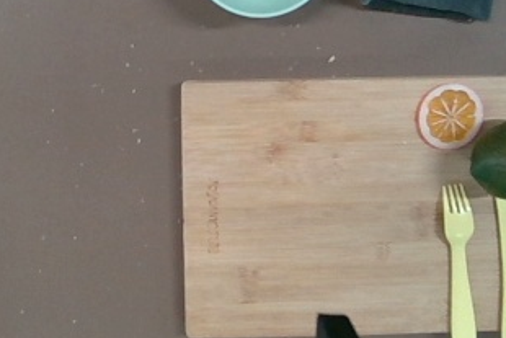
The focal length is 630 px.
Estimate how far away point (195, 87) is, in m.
0.545
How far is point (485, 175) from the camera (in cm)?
51.6
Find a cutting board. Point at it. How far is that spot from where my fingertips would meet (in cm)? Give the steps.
Where the fingertips would meet: pixel (135, 329), depth ≈ 16.4 cm
Cutting board: pixel (312, 178), depth ≈ 55.6 cm
Ahead = object depth - fingertip depth = 55.6 - 16.4 = 39.2 cm
Right of the fingertips ≈ 13.0 cm
Down from the fingertips ≈ 1.0 cm
Straight-line distance = √(ahead² + right² + down²) = √(39.2² + 13.0² + 1.0²) = 41.3 cm
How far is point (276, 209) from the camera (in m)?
0.561
